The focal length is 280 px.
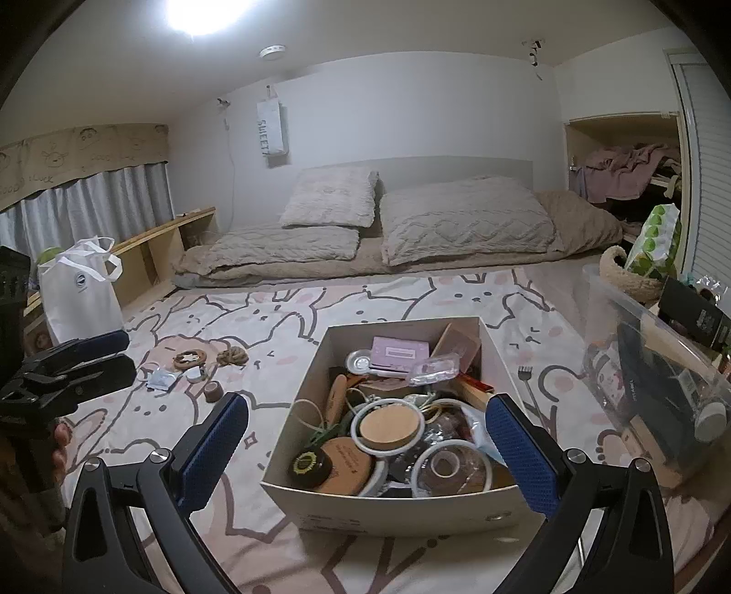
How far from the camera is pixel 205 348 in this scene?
675mm

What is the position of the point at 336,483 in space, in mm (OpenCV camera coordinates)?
(-32, 171, 248)

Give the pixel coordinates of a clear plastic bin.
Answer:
(640,329)

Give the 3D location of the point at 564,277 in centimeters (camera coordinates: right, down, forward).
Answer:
(62.2, -11.7, 73.2)

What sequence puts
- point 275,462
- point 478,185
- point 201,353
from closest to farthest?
1. point 275,462
2. point 201,353
3. point 478,185

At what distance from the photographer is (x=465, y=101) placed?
1007 mm

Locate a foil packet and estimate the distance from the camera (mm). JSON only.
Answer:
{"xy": [162, 379], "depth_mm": 536}

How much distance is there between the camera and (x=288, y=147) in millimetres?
1186

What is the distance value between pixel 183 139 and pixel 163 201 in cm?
39.1

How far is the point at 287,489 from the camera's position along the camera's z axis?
20.5 cm

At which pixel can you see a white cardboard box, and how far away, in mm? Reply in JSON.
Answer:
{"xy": [398, 507], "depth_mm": 196}

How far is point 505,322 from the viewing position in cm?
59.7

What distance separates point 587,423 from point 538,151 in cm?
136.6

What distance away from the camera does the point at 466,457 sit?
245 mm

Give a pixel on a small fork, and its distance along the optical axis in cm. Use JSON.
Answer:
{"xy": [526, 375], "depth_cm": 44.1}

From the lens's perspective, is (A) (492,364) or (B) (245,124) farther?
(B) (245,124)

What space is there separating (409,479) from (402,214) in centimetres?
96.4

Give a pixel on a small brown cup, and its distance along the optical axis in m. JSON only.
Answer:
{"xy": [214, 392], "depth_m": 0.485}

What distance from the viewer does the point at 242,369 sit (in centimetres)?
58.1

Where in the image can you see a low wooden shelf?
(183,229)

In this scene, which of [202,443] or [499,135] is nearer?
[202,443]

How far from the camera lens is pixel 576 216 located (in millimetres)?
876

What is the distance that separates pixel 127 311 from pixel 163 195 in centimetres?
80.6
